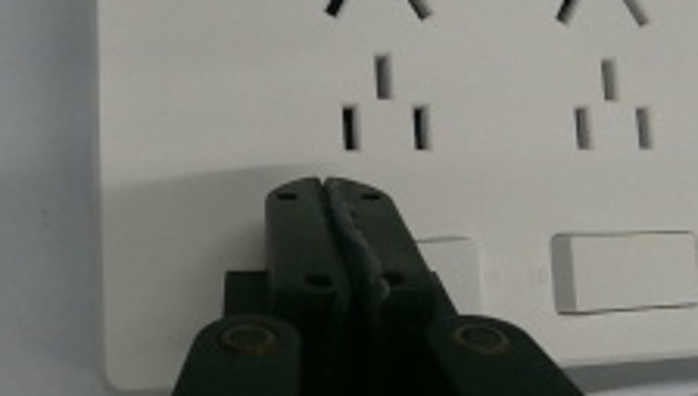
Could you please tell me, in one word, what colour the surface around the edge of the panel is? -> Grey
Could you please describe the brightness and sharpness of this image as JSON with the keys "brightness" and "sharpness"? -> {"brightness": "somewhat dim", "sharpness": "slightly blurry"}
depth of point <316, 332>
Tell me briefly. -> The estimated depth of point <316, 332> from the camera is 77 millimeters.
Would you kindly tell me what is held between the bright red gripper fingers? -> The fingers are actually dark, and nothing is visibly held between them.
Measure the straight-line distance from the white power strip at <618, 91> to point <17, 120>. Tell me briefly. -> The Euclidean distance from the white power strip at <618, 91> to point <17, 120> measures 115 millimeters.
